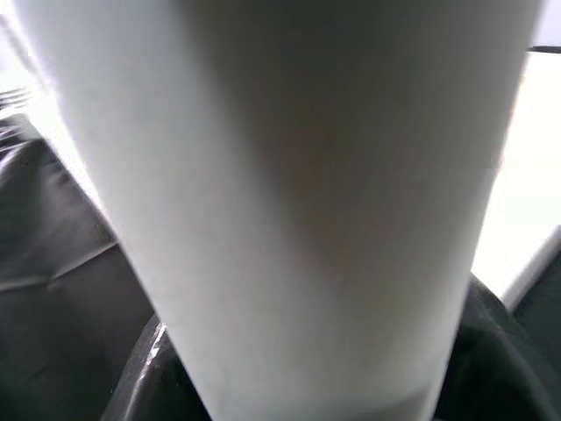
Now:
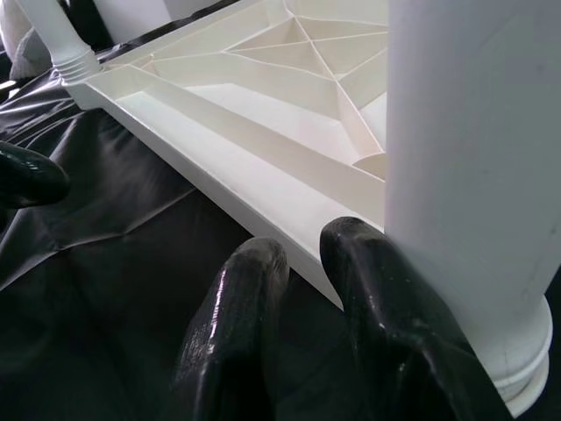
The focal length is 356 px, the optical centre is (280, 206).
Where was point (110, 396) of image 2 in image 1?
out of view
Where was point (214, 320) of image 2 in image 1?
on the gripper
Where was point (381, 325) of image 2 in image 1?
on the gripper
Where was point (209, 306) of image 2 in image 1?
on the gripper
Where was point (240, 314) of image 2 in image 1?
on the gripper
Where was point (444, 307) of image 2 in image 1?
on the gripper
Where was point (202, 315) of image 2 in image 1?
on the gripper
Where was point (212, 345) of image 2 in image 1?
on the gripper
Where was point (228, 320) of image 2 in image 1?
on the gripper
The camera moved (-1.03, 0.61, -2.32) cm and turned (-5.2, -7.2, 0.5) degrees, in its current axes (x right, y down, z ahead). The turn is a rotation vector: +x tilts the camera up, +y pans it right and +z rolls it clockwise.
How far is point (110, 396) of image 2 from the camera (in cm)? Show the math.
Match in image 1: out of view, so can't triangulate
Depth by eye ≈ 16.4 cm
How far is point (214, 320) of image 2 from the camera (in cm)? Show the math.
Match in image 1: it moves with the camera, so can't triangulate
Depth by eye ≈ 6.2 cm
